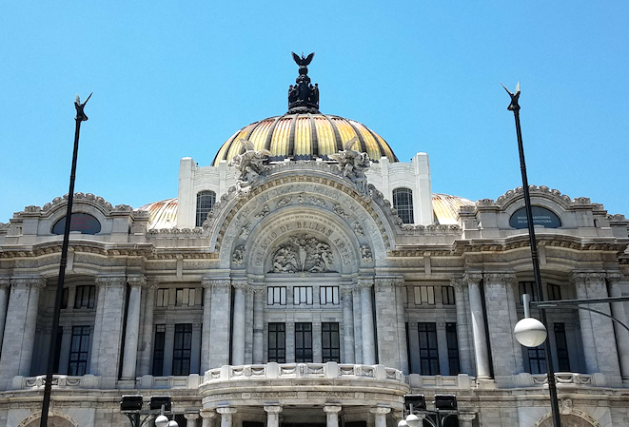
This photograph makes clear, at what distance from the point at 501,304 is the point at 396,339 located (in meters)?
6.97

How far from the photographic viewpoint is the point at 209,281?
149 ft

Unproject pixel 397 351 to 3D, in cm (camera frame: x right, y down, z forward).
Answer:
(523, 875, 4360)

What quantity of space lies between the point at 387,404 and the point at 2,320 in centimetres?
2561

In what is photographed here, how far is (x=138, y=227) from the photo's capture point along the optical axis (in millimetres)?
46409

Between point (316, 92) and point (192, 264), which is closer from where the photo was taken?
point (192, 264)

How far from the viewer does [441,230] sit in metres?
46.8

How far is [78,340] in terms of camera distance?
150 ft

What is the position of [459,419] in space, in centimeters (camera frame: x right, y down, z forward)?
(876, 1254, 4181)

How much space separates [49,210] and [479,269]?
29.1m

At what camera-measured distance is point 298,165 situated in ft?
154

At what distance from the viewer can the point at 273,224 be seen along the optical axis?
157ft

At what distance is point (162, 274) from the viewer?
46.0m

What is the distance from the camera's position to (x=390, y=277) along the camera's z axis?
45.4 meters

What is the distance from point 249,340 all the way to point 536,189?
70.4ft

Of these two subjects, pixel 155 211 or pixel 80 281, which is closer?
pixel 80 281

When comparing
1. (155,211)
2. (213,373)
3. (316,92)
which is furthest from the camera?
(316,92)

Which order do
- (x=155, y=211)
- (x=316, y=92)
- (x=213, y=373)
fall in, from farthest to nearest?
(x=316, y=92) → (x=155, y=211) → (x=213, y=373)

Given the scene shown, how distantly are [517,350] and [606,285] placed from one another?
7493 mm

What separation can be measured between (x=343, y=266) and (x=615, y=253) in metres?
17.6

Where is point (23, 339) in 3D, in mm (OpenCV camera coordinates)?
(-18701, 8128, 43220)

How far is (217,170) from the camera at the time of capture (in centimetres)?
5556
